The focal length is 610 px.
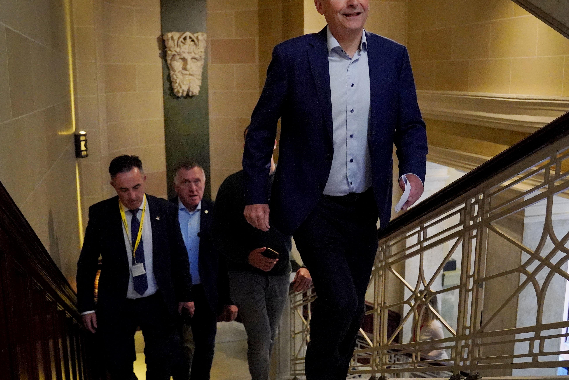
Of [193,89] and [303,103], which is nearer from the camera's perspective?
[303,103]

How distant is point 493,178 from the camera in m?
2.21

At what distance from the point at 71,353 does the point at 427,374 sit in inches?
148

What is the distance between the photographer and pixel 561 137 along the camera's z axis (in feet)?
6.22

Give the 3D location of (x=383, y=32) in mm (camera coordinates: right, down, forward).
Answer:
(1231, -1946, 7597)

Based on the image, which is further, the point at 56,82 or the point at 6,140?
the point at 56,82

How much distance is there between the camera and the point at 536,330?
82.4 inches

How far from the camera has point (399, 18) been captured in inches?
301

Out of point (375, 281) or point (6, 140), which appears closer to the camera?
point (6, 140)

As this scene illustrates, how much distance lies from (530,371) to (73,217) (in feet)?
14.5

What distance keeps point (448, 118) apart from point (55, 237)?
4615 mm

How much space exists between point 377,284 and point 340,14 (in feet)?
5.97

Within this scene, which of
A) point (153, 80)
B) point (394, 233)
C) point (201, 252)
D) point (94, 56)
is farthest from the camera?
point (153, 80)

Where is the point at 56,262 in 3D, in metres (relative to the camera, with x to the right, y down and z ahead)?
(-1.43, 0.45, 3.90)

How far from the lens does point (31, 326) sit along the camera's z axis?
2.36 meters

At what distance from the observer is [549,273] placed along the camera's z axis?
2029 millimetres

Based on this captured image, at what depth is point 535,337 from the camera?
216cm

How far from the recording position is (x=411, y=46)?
25.1ft

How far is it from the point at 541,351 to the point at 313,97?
1.22 metres

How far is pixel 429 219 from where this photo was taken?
265 cm

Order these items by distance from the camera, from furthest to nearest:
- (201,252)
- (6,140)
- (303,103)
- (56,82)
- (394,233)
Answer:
(56,82)
(201,252)
(394,233)
(6,140)
(303,103)

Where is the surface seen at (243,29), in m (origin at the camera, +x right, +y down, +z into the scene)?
(-0.55, -2.20, 8.50)

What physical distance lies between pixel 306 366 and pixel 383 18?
6.15 m
